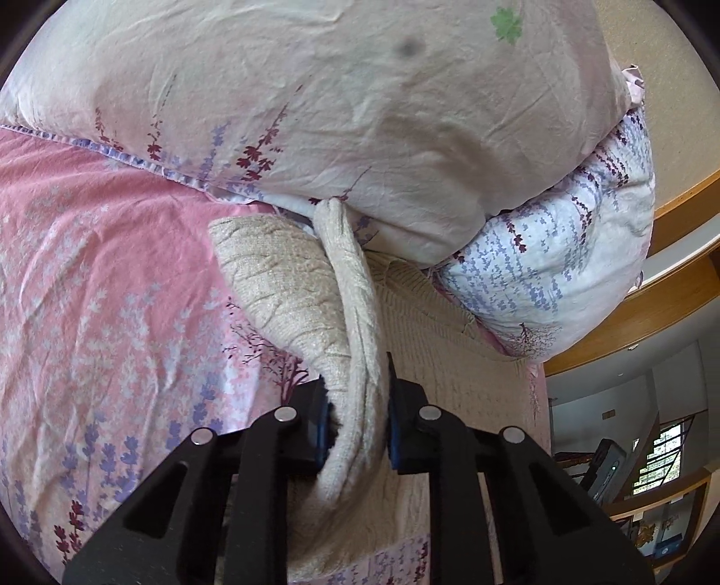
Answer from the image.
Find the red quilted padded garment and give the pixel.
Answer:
not in the image
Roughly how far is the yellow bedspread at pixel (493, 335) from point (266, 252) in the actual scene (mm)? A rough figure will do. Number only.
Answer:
not in view
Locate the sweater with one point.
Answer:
(355, 324)
